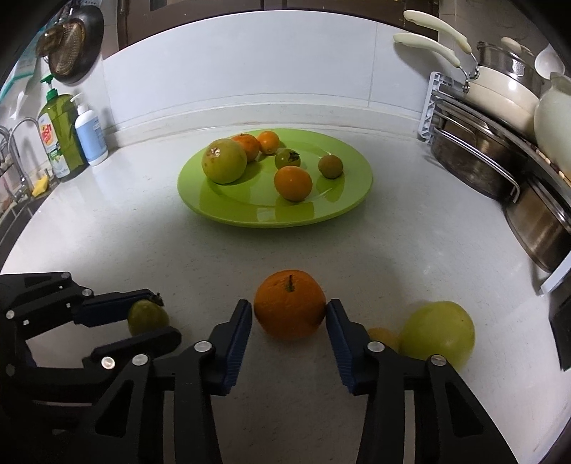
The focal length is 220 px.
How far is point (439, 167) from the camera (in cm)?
29.6
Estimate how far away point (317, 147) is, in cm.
28.1
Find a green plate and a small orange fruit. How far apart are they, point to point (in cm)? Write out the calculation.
Green plate: at (250, 202), depth ≈ 20.6 cm
Small orange fruit: at (288, 300), depth ≈ 10.7 cm
Offset across the image ≈ 7.8 cm
Depth offset = 20.6 − 10.7 = 9.9 cm
Straight-line distance = √(offset across the image² + depth offset²) = √(7.8² + 9.9²) = 12.6 cm
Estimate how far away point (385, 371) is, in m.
0.06
